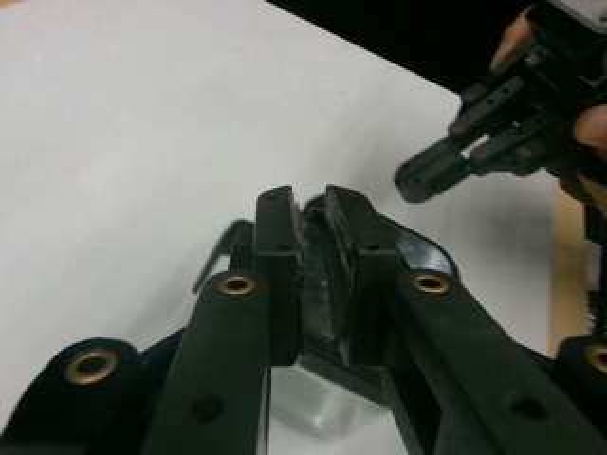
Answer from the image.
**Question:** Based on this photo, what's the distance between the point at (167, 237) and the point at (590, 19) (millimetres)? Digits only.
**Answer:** 236

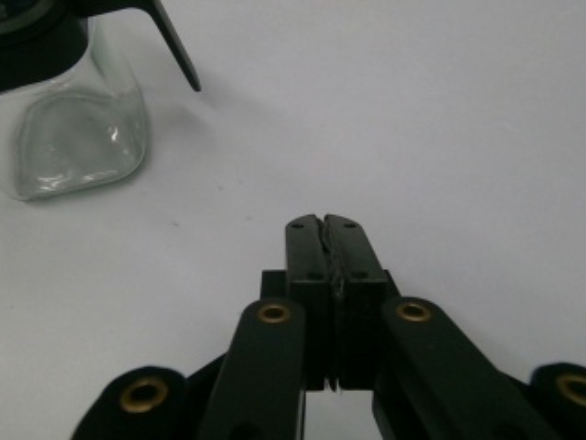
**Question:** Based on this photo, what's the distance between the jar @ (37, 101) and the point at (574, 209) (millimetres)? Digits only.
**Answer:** 281

